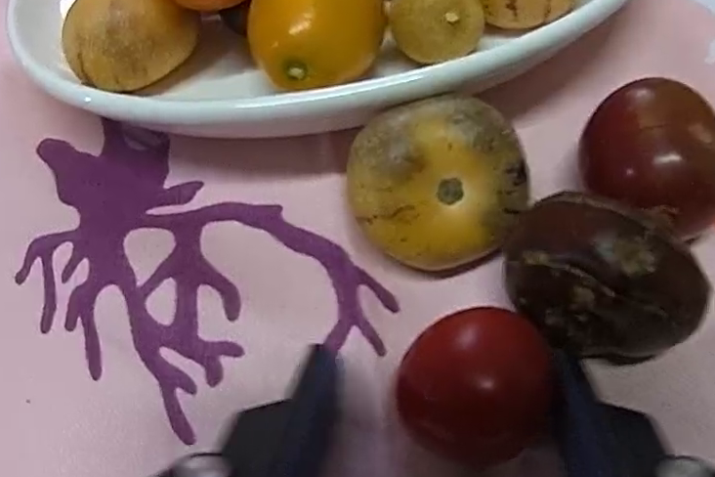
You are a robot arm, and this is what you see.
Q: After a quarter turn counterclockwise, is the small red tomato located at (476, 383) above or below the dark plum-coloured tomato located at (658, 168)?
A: Below
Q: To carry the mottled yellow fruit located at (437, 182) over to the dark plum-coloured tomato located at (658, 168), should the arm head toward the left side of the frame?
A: No
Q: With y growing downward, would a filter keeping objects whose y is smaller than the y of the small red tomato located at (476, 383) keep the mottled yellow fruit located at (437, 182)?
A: Yes
